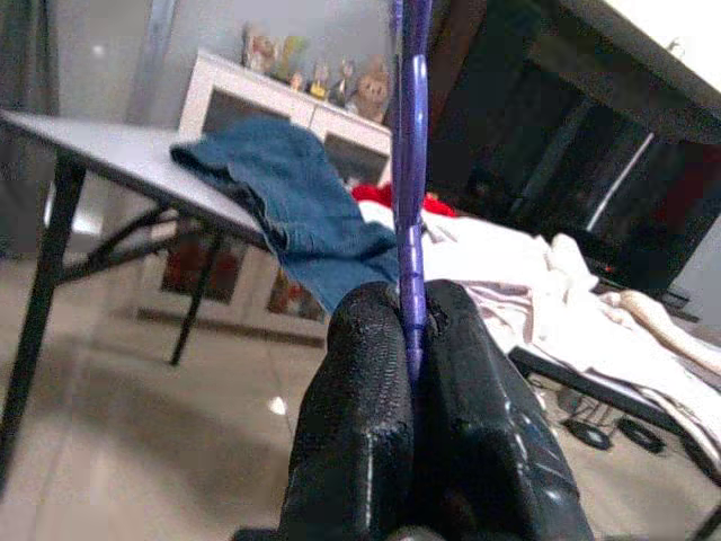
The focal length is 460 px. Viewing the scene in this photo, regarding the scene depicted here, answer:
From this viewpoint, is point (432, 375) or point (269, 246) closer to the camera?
point (432, 375)

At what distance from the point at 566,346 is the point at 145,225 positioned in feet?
2.190

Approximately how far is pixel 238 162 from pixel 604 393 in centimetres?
58.4

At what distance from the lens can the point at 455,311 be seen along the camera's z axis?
0.076 m

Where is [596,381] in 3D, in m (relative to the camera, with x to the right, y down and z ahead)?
(0.276, 0.131, 0.538)

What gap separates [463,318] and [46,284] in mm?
790

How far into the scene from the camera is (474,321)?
0.074 metres

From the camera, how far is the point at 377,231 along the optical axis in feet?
1.916

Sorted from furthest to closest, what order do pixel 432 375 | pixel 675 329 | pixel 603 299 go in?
pixel 603 299, pixel 675 329, pixel 432 375

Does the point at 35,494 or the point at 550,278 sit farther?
the point at 35,494

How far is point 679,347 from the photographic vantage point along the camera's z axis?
0.674 metres

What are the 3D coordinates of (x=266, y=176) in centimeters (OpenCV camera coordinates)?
(-14.3, -13.9, 67.2)

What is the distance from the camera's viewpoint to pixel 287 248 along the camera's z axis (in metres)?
0.520

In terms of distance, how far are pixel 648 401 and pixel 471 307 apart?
58.5 cm

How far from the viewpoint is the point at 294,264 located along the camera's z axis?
53.2 cm

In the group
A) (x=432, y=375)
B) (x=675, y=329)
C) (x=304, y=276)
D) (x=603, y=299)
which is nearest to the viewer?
(x=432, y=375)

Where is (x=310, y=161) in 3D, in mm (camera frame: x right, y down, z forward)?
(-84, -172, 722)

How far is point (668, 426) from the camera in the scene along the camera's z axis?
1.767 ft

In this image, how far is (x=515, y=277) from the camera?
569 millimetres

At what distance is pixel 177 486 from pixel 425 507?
1100 millimetres

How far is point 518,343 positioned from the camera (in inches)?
21.26

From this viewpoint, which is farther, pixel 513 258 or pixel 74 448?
pixel 74 448

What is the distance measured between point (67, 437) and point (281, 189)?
80.2cm
